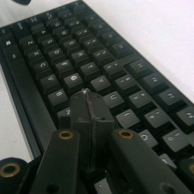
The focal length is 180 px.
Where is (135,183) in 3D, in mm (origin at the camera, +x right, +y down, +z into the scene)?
(11, 25, 52)

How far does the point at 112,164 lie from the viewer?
0.074m

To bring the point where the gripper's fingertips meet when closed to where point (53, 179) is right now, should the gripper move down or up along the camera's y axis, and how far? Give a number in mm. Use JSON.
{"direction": "down", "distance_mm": 17}

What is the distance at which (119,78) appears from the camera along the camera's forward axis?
0.510 ft

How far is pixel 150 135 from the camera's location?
0.129 m

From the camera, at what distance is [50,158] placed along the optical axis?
56mm

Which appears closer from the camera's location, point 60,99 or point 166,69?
point 60,99

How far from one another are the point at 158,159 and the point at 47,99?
0.105 metres

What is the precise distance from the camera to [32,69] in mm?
160

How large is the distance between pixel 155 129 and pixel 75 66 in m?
0.086

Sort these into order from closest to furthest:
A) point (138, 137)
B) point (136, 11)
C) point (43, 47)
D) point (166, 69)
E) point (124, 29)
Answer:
point (138, 137)
point (43, 47)
point (166, 69)
point (124, 29)
point (136, 11)

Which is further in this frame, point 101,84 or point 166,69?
point 166,69

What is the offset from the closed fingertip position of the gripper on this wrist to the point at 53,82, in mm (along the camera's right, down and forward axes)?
(-29, -19, 38)

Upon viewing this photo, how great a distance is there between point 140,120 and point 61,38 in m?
0.114

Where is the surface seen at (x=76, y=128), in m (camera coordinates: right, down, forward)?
(-0.009, 0.014, 0.076)

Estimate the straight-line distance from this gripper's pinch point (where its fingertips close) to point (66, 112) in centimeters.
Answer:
2.8

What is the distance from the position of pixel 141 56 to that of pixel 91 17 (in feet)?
0.252

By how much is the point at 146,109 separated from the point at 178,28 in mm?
149

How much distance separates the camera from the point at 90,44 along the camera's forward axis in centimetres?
17.8

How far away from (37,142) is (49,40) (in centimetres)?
10.8

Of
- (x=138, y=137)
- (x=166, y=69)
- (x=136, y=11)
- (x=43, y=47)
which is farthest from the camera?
(x=136, y=11)

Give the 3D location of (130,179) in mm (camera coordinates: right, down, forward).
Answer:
(10, 25, 55)

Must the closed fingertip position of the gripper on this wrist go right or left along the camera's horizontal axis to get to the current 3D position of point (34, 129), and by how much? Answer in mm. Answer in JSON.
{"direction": "left", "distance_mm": 39}

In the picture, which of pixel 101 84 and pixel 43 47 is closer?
pixel 101 84

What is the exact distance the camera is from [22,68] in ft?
0.523

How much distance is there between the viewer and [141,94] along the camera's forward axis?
5.84 inches

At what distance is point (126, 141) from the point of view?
0.224 ft
